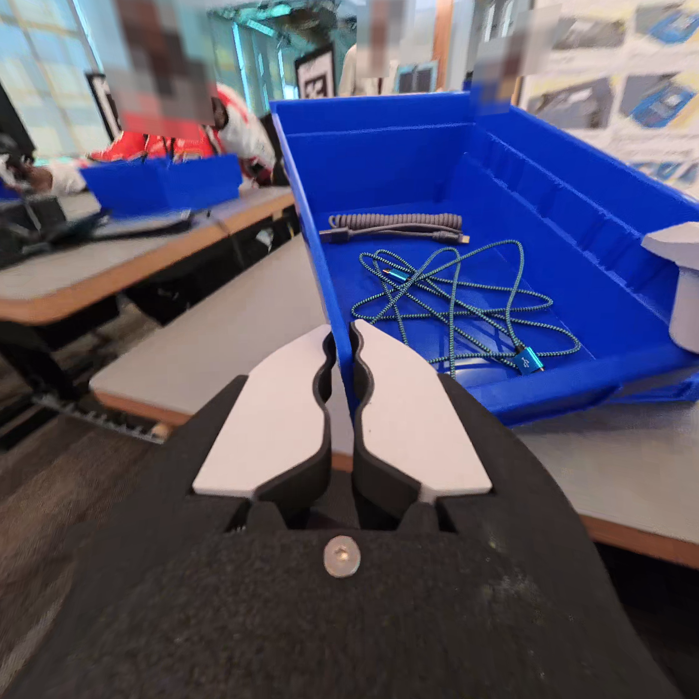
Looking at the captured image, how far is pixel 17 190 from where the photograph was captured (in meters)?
0.89

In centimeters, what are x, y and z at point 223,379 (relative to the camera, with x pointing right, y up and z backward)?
(-15.8, -3.6, -37.6)

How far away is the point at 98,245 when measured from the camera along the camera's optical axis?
1.688 feet

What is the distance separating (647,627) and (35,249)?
0.92 meters

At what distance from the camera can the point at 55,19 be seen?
355.6 cm

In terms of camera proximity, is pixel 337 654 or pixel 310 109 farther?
pixel 310 109

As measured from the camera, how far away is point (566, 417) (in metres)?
0.31

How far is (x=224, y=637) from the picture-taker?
0.04 metres

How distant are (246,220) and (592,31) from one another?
0.69 meters

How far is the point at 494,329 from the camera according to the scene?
0.778 ft

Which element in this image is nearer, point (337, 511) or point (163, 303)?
point (337, 511)

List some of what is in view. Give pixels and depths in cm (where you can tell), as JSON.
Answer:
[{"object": "grey coiled cable", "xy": [395, 224]}, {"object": "grey table", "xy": [220, 337], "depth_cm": 45.3}, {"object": "green braided USB cable", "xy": [454, 298]}, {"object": "large blue bin", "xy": [376, 170], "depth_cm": 31.7}]

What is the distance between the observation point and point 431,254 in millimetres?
274

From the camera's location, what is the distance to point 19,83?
336.4 centimetres

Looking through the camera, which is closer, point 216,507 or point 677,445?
point 216,507

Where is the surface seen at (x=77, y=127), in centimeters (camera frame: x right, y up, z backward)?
(-356.8, 292.4, -389.2)

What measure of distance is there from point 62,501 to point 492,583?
1.47 meters

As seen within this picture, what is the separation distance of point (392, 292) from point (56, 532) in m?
1.33
